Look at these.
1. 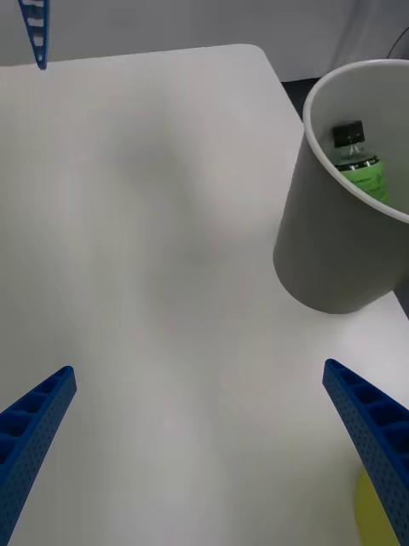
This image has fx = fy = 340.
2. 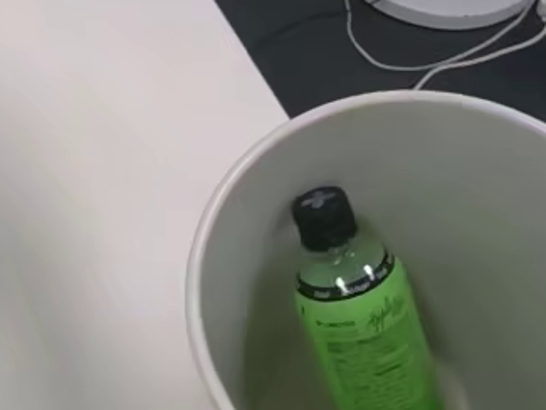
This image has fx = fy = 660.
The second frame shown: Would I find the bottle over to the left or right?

right

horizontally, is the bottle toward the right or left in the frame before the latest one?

right

